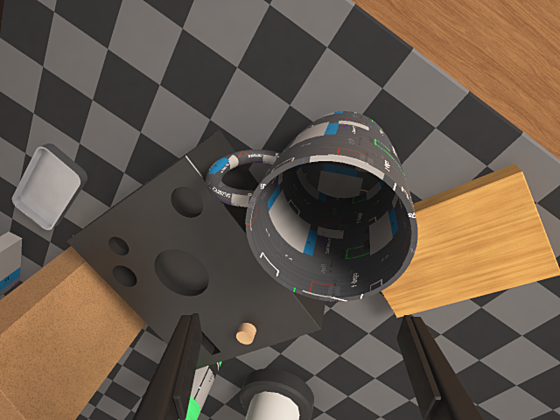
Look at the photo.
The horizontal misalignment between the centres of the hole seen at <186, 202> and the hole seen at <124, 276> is 0.107m.
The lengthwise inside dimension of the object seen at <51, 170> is 0.091m.
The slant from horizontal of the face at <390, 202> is 86 deg.
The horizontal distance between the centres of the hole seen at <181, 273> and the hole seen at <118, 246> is 0.057m.
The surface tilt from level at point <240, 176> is 90 deg.
